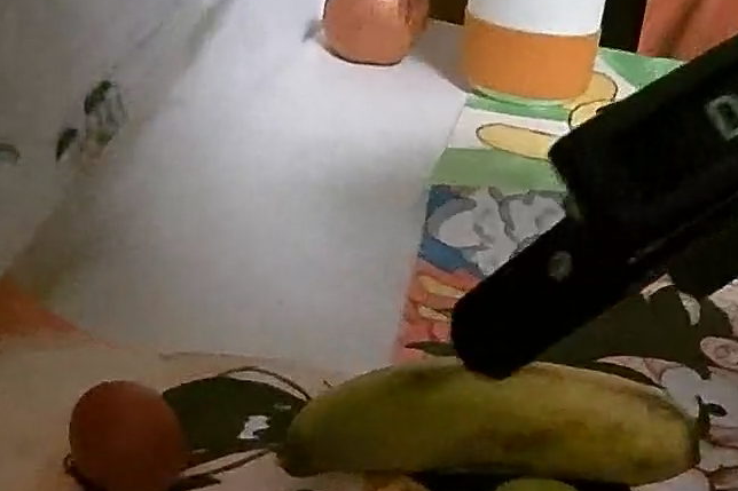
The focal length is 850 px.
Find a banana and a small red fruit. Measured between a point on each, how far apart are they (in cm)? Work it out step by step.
Banana: pixel (554, 421), depth ≈ 21.4 cm
Small red fruit: pixel (127, 442), depth ≈ 19.4 cm
Gap in the image plane ≈ 10.4 cm
Depth gap = 21.4 − 19.4 = 2.0 cm
Straight-line distance = √(gap in the image plane² + depth gap²) = √(10.4² + 2.0²) = 10.6 cm
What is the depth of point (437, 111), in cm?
45.3
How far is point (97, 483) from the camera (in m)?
0.196
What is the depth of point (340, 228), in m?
0.333
